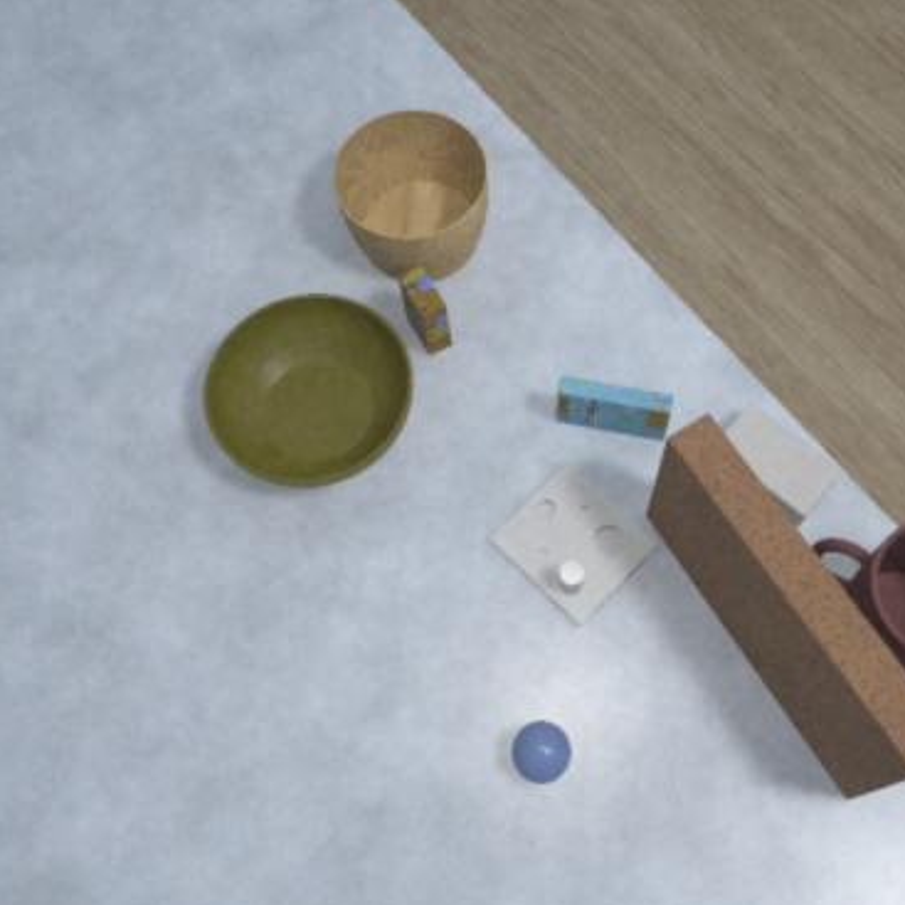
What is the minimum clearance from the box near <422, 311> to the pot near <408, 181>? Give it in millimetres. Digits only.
14

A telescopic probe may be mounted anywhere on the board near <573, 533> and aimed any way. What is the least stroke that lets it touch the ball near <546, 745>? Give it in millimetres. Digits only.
76

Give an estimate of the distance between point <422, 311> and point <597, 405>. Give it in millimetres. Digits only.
157

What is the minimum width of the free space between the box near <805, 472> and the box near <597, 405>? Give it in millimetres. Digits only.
38

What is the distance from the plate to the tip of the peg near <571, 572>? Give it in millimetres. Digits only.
32

